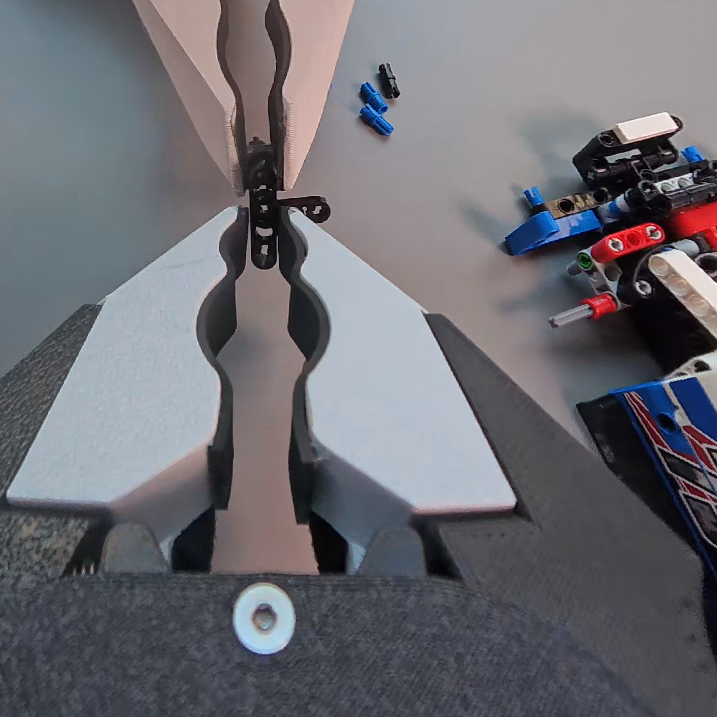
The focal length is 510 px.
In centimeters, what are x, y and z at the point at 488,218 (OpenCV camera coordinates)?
(5.0, -5.8, 21.1)

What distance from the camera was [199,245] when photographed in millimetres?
106

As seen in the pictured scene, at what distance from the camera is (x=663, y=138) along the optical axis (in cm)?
21.5

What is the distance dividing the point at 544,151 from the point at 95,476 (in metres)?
0.22

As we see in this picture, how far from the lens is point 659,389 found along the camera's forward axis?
7.25 inches

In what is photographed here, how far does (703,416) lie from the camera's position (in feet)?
0.57

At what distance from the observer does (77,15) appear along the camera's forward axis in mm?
179

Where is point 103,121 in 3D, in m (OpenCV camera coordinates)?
(-0.101, -0.093, 0.175)

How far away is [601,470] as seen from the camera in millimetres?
78

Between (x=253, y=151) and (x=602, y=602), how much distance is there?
121mm

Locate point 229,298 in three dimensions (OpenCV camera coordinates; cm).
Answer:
(-2.7, -1.3, 10.0)

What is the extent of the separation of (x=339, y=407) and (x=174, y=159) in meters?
0.15

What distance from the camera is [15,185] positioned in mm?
162

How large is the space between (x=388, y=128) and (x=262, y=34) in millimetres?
73

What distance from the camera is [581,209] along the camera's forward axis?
0.699 ft

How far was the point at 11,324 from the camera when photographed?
0.15 m

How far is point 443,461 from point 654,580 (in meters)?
0.02
